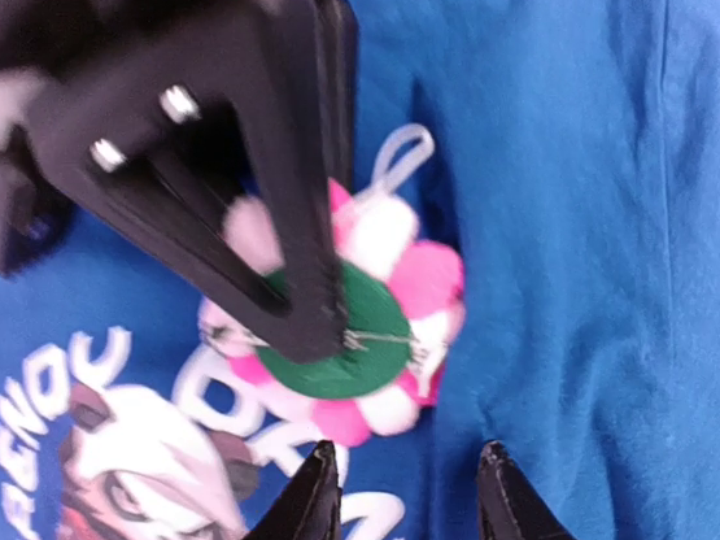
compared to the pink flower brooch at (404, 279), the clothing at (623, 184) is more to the right in this shot.
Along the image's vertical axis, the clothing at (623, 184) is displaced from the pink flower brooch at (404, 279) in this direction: up.
